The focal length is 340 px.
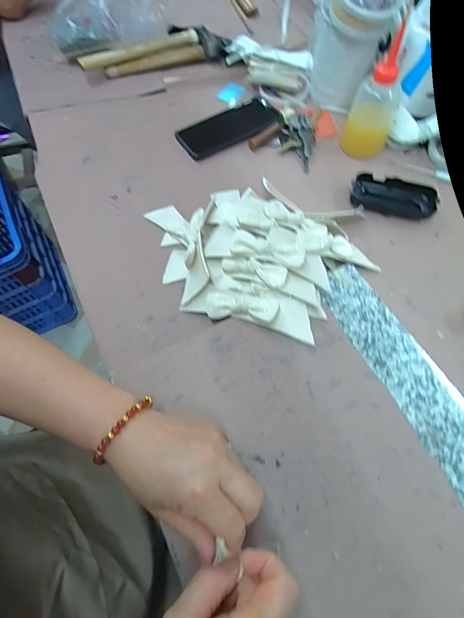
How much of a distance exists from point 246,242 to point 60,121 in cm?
41.7

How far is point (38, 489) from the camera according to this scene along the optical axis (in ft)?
1.127

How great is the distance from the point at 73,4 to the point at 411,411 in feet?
2.612

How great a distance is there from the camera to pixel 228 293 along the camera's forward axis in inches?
14.85

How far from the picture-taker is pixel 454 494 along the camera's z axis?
11.59 inches

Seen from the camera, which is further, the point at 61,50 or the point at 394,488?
the point at 61,50

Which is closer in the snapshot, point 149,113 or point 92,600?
point 92,600

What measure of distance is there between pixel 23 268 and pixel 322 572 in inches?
36.08

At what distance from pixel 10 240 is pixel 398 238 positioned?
855 millimetres

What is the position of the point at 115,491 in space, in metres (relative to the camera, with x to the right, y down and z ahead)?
(-0.129, 0.202, 0.376)

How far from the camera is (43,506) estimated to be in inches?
12.80

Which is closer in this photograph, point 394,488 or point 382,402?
point 394,488

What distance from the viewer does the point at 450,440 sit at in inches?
12.42

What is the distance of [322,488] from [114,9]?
743 mm

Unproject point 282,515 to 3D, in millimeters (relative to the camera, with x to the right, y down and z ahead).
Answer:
(42, 174, 286)

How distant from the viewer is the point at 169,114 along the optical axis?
0.558 m

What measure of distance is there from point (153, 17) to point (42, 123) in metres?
0.276

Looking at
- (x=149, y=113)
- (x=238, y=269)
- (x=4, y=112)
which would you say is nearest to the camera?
(x=238, y=269)

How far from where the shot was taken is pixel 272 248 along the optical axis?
374 millimetres

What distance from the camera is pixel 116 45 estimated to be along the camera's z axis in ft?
1.900

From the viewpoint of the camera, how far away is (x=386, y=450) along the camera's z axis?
0.309 meters

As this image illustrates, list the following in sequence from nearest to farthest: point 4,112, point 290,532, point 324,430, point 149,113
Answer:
point 290,532 → point 324,430 → point 149,113 → point 4,112

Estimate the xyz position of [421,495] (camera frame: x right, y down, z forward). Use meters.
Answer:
(0.163, 0.160, 0.292)
